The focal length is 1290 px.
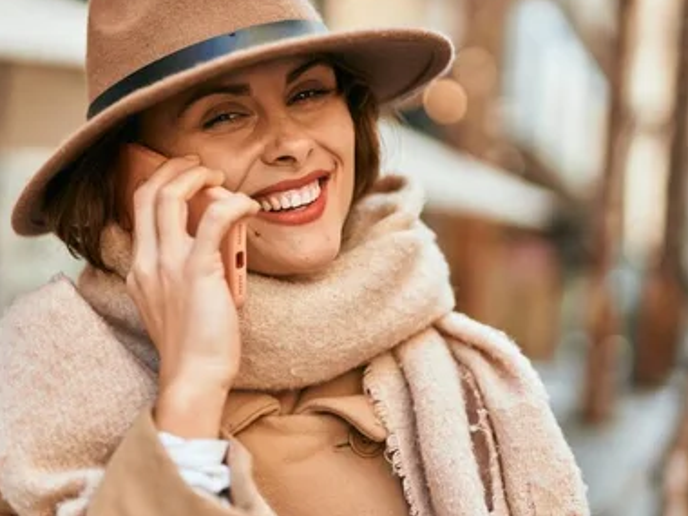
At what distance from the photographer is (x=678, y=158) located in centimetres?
2140

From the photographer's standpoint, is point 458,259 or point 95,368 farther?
point 458,259

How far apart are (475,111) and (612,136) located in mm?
4845

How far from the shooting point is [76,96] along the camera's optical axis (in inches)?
205

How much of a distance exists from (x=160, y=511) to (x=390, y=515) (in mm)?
456

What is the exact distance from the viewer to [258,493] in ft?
5.48

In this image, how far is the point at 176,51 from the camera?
1677mm

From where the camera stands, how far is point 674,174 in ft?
71.4

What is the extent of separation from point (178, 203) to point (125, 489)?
0.36 m

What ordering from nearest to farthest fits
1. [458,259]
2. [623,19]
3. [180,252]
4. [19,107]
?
[180,252] → [19,107] → [458,259] → [623,19]

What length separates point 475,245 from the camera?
9.55m

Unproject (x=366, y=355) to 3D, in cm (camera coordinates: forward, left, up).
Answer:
(186, -3, -14)

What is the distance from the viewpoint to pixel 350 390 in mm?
1922

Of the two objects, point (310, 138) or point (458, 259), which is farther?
point (458, 259)

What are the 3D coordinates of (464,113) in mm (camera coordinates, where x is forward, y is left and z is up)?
(9703, -902, 1087)

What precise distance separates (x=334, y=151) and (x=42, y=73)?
376 cm

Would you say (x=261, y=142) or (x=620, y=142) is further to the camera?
(x=620, y=142)

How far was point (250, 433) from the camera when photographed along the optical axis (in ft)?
5.98

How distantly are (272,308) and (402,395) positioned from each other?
25 cm

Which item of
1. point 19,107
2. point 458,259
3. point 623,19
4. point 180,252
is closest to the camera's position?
point 180,252

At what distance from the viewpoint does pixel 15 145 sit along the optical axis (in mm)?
5442

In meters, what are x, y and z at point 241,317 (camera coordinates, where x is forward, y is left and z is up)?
(1.76, 0.14, -0.08)

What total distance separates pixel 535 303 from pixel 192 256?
101 feet
